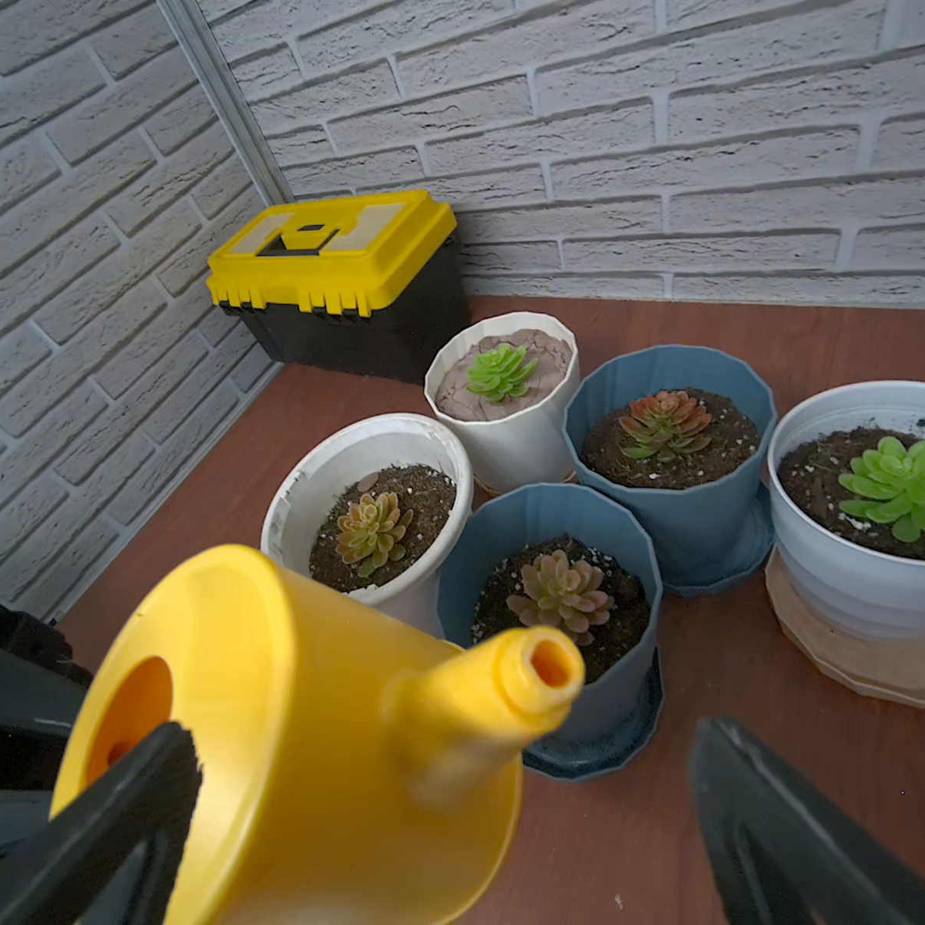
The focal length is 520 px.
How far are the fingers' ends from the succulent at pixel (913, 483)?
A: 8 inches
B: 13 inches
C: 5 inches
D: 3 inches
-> B
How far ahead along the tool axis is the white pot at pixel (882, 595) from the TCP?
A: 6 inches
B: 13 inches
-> A
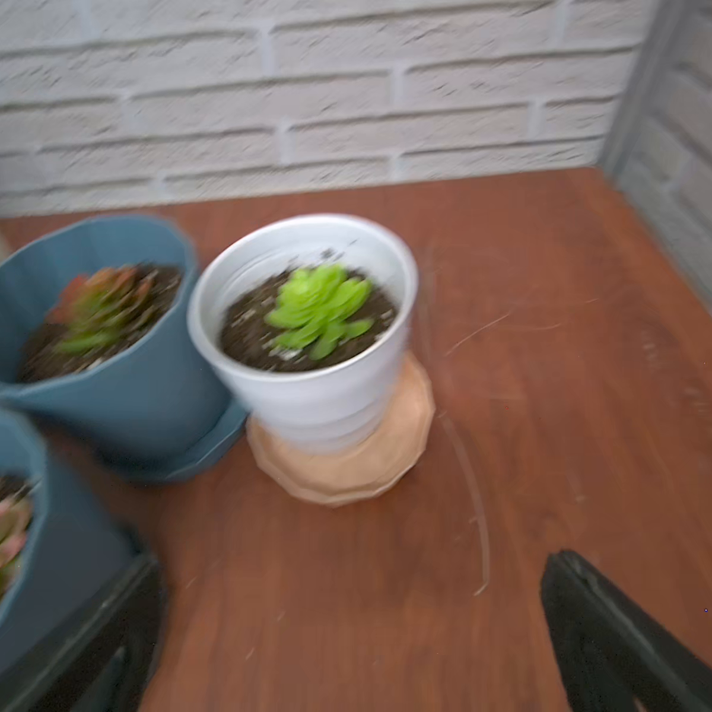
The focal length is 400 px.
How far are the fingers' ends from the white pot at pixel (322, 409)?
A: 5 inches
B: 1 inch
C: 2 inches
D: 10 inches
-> A
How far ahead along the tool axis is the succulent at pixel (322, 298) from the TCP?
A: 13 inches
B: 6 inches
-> B
